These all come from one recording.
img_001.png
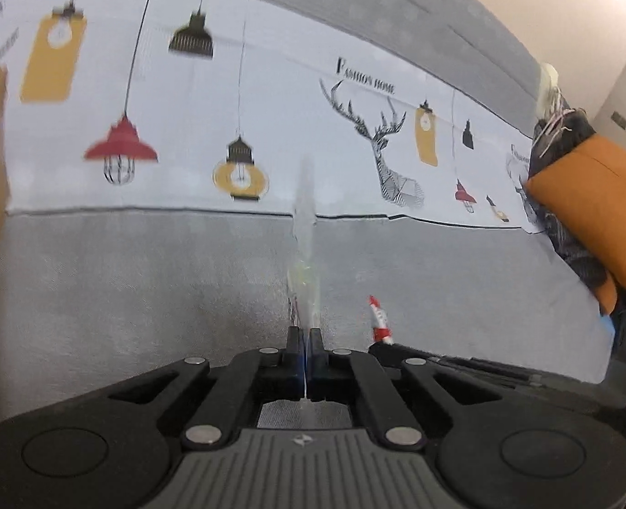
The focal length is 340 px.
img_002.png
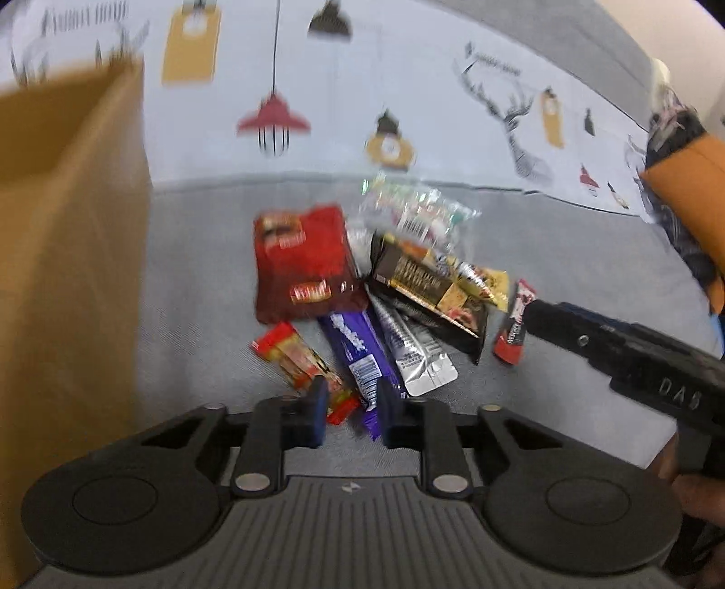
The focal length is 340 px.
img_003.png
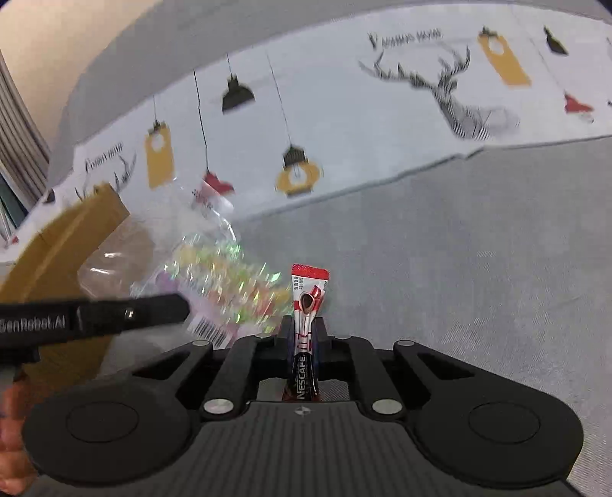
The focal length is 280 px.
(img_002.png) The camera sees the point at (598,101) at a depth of 52.9 cm.
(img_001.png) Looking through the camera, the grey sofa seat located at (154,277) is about 24.6 cm away.
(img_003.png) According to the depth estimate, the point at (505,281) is 16.9 cm from the camera.
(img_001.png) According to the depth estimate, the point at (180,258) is 27.0 cm from the camera.
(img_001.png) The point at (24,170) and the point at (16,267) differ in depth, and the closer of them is the point at (16,267).
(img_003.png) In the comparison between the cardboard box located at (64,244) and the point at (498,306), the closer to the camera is the point at (498,306).
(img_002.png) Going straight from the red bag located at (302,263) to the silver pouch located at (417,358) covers 10.7 cm.
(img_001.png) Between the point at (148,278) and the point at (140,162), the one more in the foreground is the point at (148,278).
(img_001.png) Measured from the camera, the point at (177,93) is 32.3 cm away.
